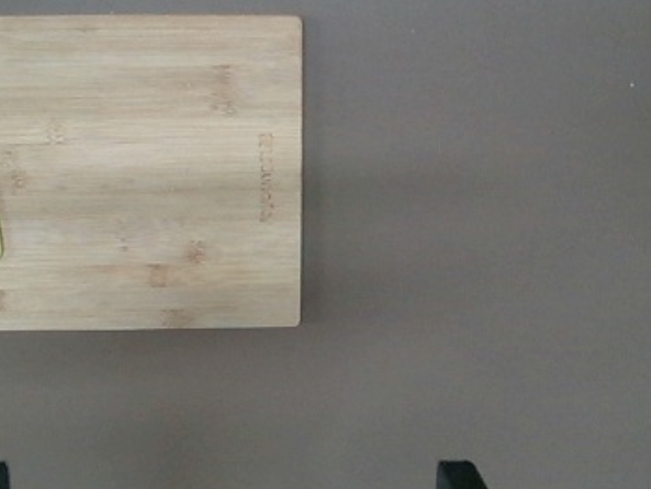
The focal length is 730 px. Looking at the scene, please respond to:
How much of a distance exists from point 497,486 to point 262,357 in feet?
0.795

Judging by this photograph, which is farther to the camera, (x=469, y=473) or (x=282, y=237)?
(x=282, y=237)

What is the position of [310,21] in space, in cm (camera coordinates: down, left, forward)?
(-16.2, 1.1, 51.6)

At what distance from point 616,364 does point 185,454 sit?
0.371 m

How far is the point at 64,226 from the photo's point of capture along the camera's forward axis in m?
0.530

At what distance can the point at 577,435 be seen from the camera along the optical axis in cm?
64.9

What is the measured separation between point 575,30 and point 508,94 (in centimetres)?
6.6

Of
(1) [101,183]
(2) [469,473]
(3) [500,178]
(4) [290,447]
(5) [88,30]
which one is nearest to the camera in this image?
(2) [469,473]

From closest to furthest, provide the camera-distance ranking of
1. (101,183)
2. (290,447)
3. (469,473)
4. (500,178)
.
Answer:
1. (469,473)
2. (101,183)
3. (500,178)
4. (290,447)

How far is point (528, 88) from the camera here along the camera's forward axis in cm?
55.0

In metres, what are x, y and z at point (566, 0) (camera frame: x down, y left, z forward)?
(-0.179, -0.176, 0.532)

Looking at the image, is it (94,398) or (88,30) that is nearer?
(88,30)

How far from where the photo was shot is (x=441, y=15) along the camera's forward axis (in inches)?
20.70

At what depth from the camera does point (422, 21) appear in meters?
0.525

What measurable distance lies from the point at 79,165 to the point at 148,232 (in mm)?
71

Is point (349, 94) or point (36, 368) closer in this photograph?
point (349, 94)

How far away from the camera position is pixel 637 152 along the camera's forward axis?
575 mm

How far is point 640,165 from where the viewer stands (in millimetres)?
578

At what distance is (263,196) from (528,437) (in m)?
0.316

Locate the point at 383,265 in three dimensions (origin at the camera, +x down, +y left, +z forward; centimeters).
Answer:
(1.6, -4.5, 58.1)

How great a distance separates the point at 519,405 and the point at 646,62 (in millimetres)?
295

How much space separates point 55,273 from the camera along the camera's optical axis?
541 mm

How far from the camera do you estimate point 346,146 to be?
54.8 cm
